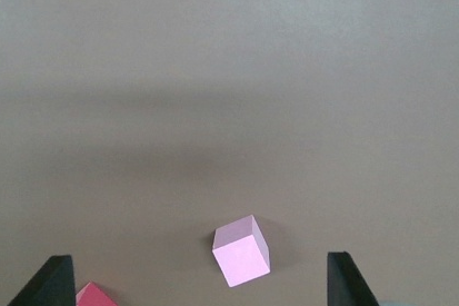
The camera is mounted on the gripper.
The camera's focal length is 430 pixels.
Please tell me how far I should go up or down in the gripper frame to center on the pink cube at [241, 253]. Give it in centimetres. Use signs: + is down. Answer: 18.8
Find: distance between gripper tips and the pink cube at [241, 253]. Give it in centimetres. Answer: 43.3
